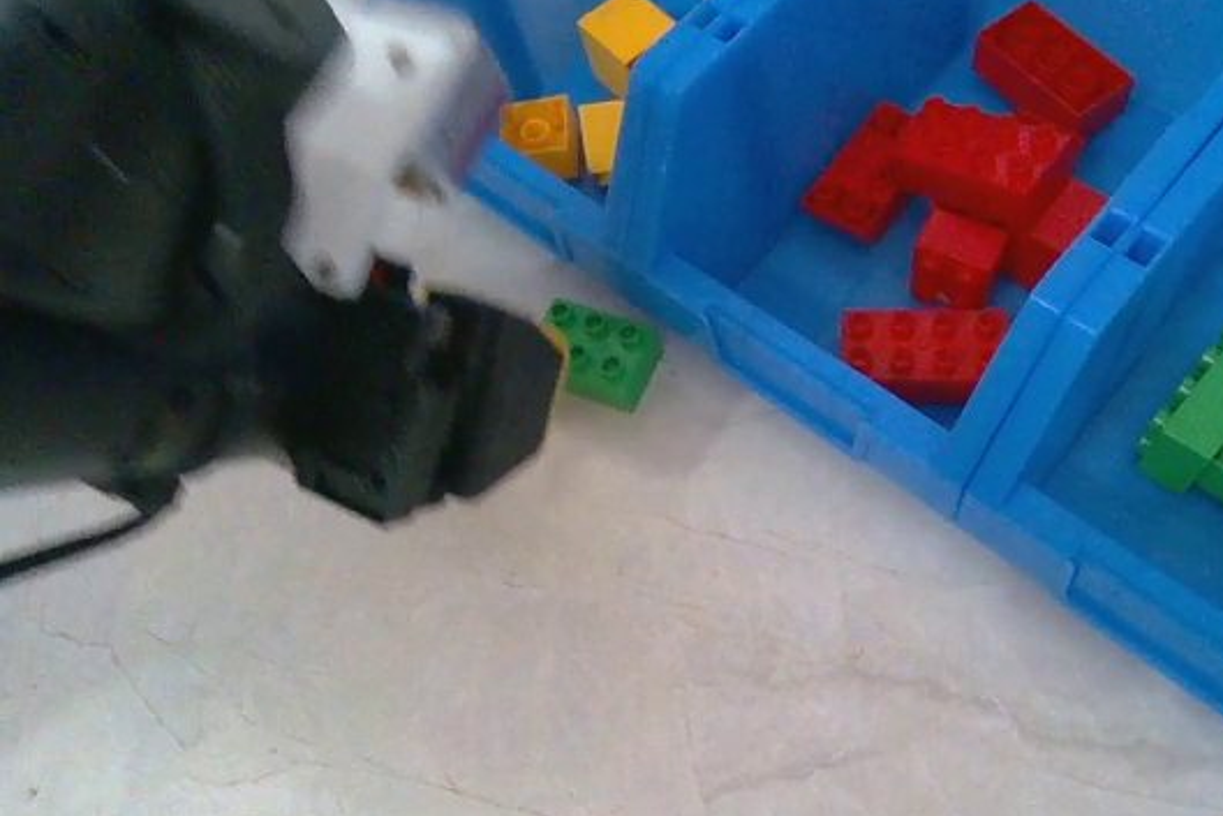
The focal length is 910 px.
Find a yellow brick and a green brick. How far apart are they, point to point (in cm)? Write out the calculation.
Yellow brick: pixel (625, 26), depth ≈ 41.4 cm
Green brick: pixel (613, 350), depth ≈ 37.3 cm
Gap in the image plane ≈ 15.7 cm
Depth gap = 41.4 - 37.3 = 4.1 cm
Distance = √(gap in the image plane² + depth gap²) = √(15.7² + 4.1²) = 16.2 cm
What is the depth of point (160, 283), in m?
0.162
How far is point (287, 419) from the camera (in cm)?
23.4
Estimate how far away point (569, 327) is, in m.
0.380
